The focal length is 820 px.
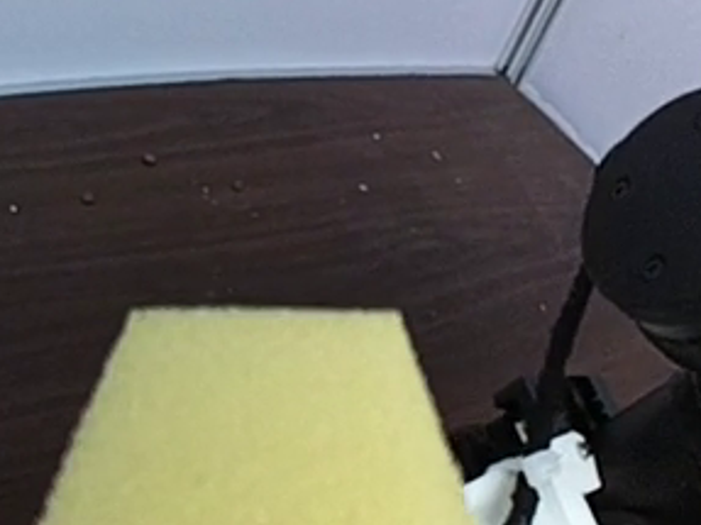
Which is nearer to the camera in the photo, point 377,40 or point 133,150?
point 133,150

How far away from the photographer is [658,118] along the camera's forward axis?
184 millimetres

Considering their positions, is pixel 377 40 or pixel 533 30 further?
pixel 533 30

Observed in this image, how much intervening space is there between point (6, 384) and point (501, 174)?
50.5 centimetres

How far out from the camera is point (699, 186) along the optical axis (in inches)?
6.53

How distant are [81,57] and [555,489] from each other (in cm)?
56.6

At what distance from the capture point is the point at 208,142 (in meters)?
0.642

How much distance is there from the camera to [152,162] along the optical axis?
1.961 ft

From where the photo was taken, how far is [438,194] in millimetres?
702

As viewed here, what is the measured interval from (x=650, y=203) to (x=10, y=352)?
1.201ft

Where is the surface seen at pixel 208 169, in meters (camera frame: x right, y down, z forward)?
(-0.107, -0.071, 0.616)

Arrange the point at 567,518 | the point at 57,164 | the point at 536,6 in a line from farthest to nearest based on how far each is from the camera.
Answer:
the point at 536,6 → the point at 57,164 → the point at 567,518

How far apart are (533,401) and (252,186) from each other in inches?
15.83

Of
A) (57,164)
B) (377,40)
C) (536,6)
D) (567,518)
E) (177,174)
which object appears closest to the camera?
(567,518)

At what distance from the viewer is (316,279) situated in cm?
56.7

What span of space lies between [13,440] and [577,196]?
0.584 meters

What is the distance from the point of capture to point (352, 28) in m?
0.805

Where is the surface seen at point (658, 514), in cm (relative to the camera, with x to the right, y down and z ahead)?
(9.1, 7.1, 22.1)

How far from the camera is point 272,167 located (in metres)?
0.645

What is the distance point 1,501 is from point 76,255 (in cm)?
18.5

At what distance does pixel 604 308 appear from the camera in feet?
2.194

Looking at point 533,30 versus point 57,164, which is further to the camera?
point 533,30

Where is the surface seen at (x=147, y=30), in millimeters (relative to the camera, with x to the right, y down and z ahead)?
(-170, -201, 671)
